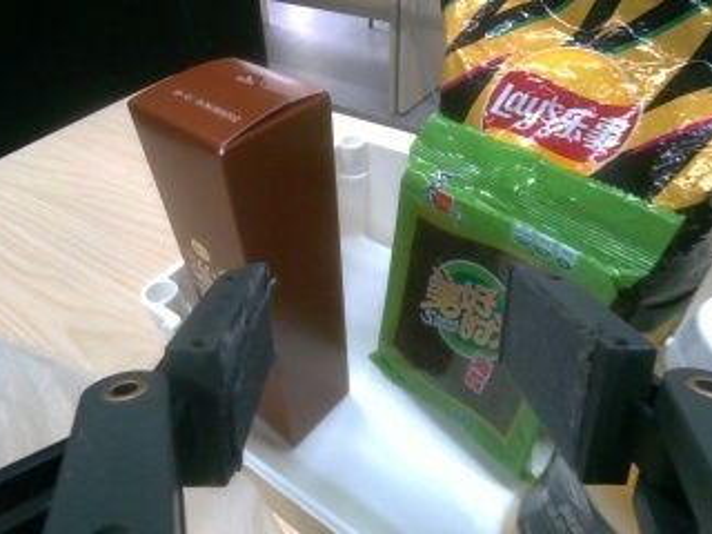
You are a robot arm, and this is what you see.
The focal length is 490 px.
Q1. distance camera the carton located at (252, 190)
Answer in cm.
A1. about 15.8 centimeters

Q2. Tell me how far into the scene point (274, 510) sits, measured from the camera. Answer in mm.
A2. about 246 millimeters

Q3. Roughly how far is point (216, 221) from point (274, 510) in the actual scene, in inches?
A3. about 6.4 inches

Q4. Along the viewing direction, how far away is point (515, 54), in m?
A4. about 0.208 meters

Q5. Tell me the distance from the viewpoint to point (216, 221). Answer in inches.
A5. about 6.6 inches

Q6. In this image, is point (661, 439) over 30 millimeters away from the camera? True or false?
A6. true

